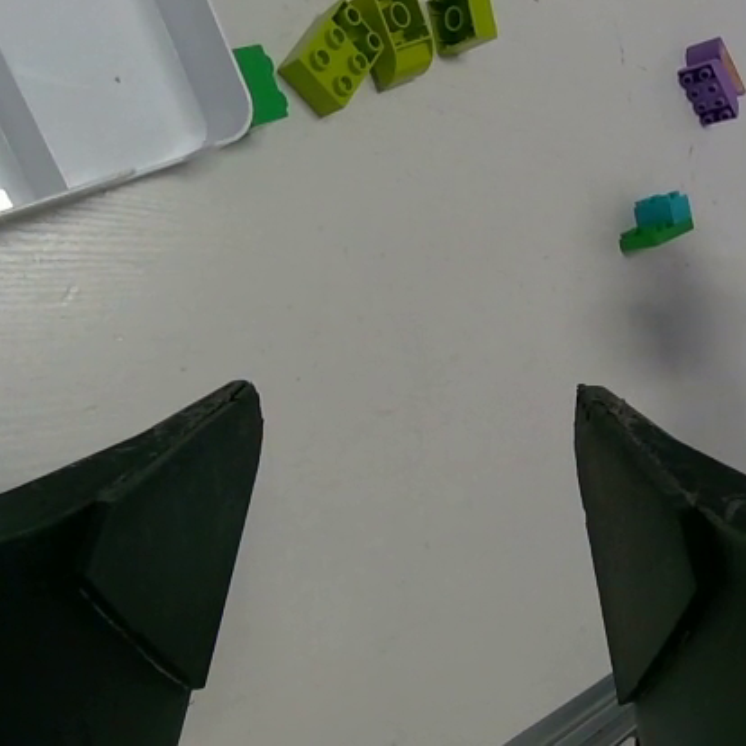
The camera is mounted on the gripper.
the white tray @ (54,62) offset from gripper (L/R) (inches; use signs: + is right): -5.6
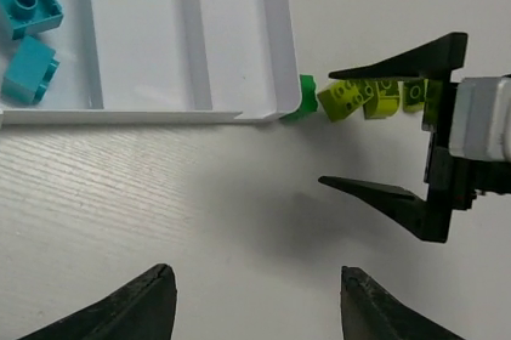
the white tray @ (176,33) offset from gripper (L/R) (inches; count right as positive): -2.9
